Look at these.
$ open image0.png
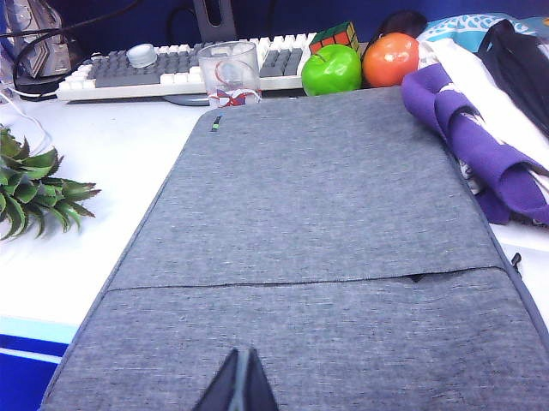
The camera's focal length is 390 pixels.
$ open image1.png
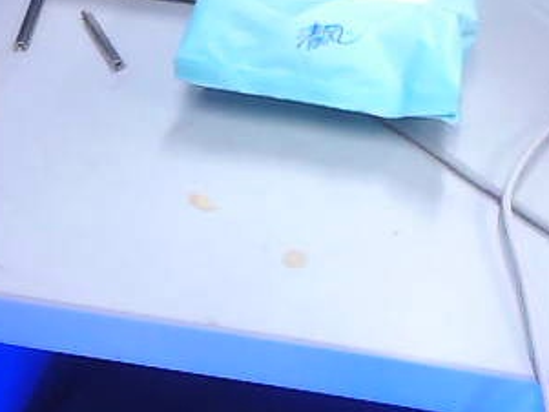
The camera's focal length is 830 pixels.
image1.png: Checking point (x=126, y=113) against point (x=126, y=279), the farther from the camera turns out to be point (x=126, y=113).
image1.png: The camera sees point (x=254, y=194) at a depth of 13.4 in.
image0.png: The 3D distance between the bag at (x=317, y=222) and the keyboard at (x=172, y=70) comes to 18.3 in.
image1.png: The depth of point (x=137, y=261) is 12.4 in.
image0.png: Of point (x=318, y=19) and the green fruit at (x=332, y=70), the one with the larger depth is point (x=318, y=19).
